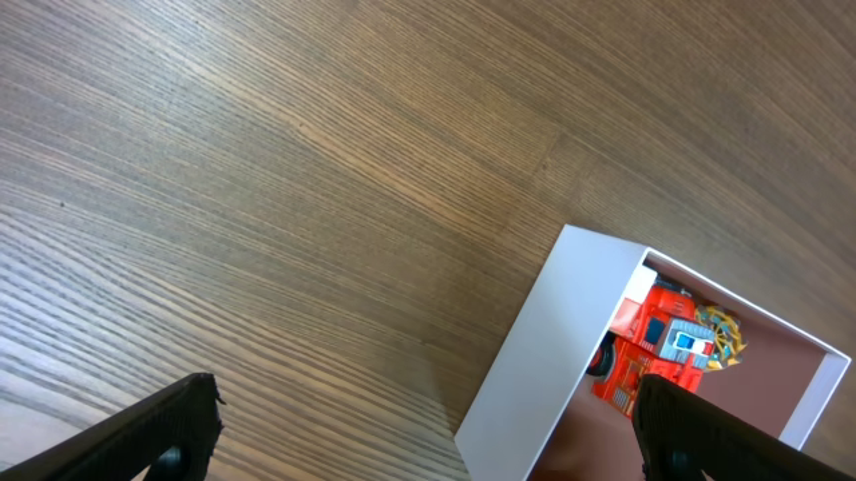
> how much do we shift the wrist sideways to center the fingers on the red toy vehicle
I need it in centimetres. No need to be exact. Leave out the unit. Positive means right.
16
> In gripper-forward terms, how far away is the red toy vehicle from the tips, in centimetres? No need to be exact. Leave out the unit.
16
